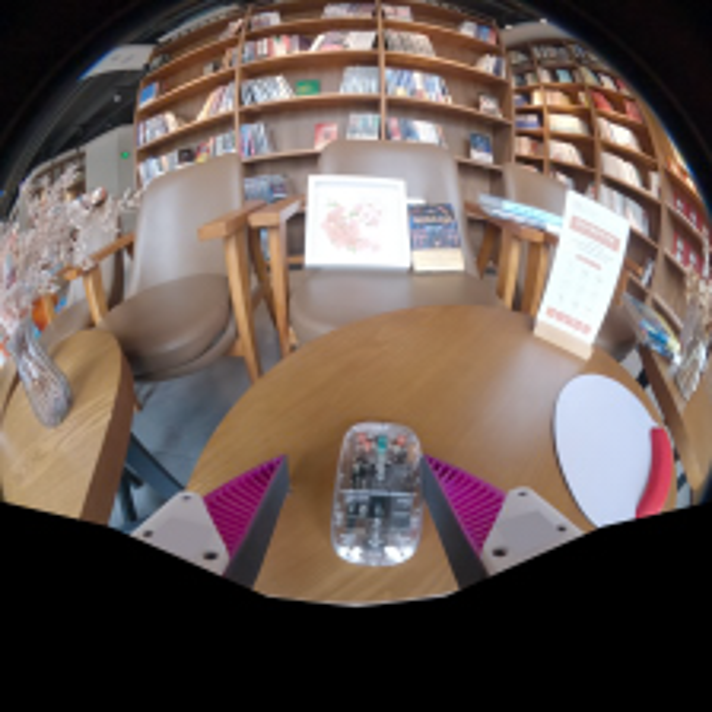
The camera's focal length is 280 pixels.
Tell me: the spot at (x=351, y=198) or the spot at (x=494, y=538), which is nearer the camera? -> spot at (x=494, y=538)
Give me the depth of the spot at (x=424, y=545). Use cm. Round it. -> 16
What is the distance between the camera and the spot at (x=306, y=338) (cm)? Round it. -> 56
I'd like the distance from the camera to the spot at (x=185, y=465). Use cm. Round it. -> 74
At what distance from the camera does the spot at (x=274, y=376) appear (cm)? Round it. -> 28
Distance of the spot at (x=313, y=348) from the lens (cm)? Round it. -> 32
